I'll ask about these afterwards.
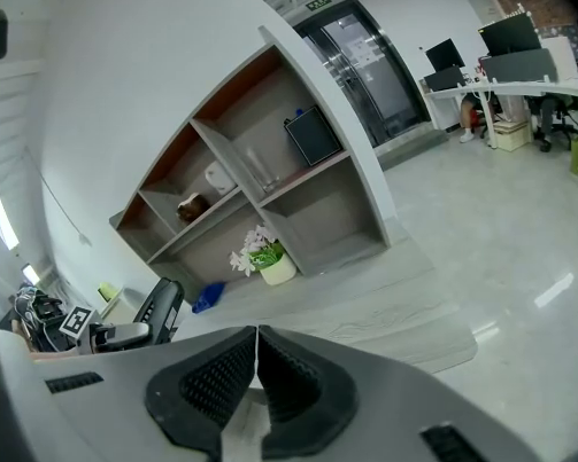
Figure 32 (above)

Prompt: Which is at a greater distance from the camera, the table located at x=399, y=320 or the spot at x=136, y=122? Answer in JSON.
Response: {"value": "spot at x=136, y=122"}

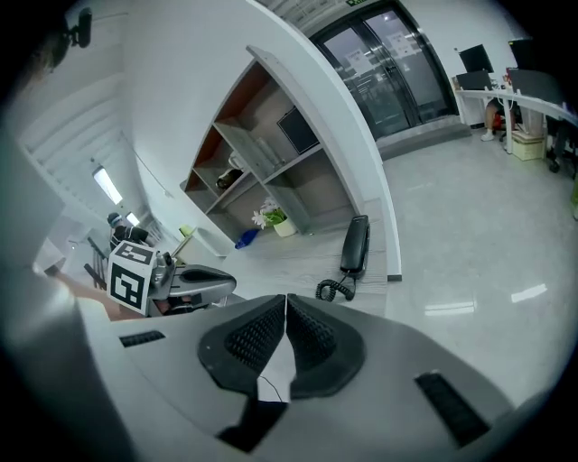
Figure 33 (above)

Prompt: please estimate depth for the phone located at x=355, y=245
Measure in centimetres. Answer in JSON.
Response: {"value_cm": 30.7}

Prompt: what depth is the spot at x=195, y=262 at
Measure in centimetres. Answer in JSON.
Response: {"value_cm": 138.1}

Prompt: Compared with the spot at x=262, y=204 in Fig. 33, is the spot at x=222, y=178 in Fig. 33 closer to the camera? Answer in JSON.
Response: {"value": true}

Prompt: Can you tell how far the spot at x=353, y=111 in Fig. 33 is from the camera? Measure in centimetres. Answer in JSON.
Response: {"value_cm": 35.9}

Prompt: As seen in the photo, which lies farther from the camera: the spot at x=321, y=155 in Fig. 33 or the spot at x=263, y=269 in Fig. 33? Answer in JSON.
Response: {"value": "spot at x=263, y=269 in Fig. 33"}

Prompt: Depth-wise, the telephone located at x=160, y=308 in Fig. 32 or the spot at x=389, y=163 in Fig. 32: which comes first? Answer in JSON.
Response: {"value": "telephone located at x=160, y=308 in Fig. 32"}

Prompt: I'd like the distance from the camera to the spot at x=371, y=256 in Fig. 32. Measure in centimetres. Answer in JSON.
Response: {"value_cm": 46.8}

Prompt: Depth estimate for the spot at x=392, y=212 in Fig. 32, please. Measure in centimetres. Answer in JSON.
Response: {"value_cm": 55.8}

